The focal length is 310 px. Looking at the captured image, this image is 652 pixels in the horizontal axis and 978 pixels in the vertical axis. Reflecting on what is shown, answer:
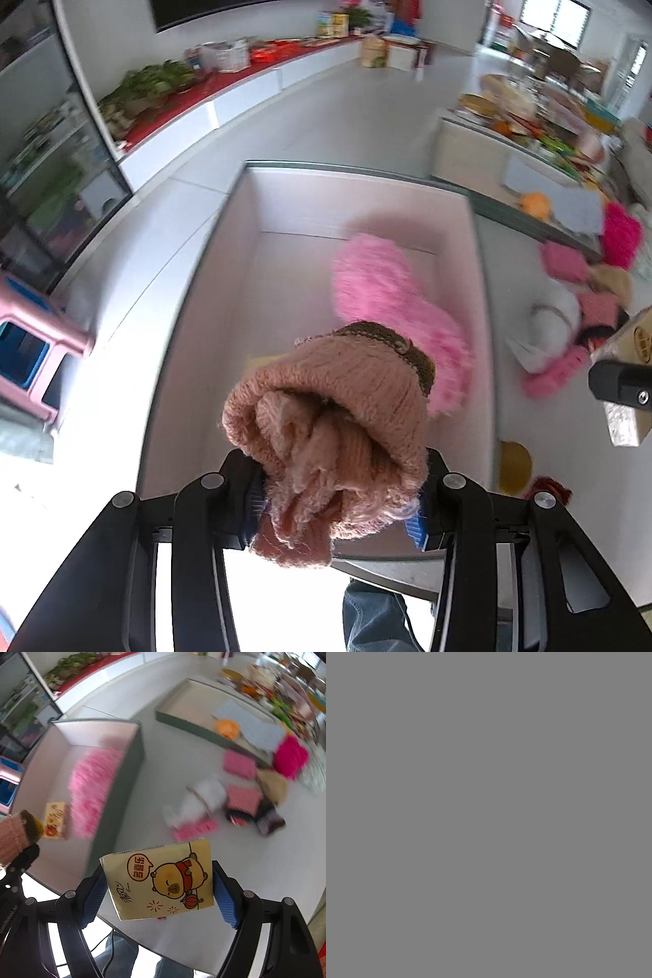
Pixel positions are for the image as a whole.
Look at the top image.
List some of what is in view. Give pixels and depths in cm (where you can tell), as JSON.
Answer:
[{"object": "pink stool", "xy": [20, 346]}, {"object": "rolled salmon-pink knit hat", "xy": [332, 436], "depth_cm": 7.1}, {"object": "open box", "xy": [357, 201], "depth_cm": 25.2}]

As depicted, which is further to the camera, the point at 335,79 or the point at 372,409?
the point at 335,79

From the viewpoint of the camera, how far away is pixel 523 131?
26.67 inches

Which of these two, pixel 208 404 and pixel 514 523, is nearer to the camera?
pixel 514 523

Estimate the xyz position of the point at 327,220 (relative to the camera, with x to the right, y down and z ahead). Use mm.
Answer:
(1, -100, 278)

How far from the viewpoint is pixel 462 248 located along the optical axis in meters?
0.220

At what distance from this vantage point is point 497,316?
282 mm

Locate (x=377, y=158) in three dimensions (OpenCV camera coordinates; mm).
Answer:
(212, -710, 1159)

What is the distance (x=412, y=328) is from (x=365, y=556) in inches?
5.27

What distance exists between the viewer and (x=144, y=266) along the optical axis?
3.033ft

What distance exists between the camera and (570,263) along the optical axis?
11.62 inches

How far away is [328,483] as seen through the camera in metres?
0.068

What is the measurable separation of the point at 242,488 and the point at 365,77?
2.441m

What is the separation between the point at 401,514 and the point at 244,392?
5.5 centimetres

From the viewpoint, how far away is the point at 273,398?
0.244 feet

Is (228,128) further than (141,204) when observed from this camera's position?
Yes

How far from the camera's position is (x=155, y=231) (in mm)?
993

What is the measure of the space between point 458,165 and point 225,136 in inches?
52.33
